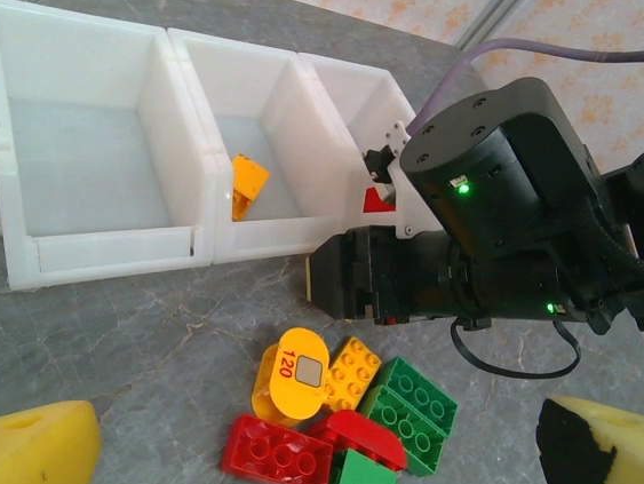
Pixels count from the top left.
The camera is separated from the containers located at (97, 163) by thirty-four centimetres.
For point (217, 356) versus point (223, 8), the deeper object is point (223, 8).
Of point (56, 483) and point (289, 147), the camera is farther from point (289, 147).
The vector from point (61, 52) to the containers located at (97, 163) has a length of eight centimetres.
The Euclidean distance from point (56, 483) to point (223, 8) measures fifty-eight centimetres.
